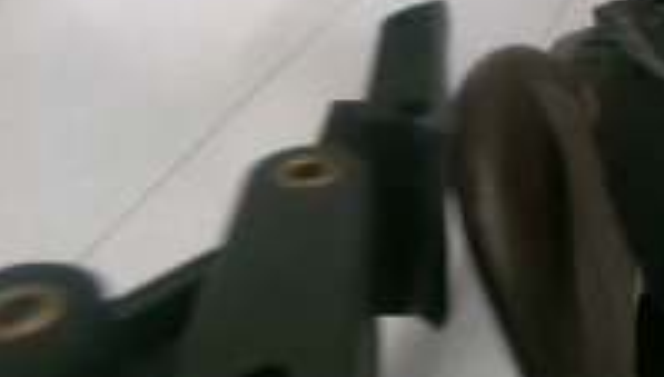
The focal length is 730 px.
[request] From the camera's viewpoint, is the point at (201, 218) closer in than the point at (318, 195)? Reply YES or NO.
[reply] NO
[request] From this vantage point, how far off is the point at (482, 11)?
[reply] It's roughly 38.2 cm from the lens.
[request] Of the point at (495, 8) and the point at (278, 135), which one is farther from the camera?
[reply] I think the point at (495, 8).
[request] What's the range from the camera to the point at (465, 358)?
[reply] Around 27.9 cm.
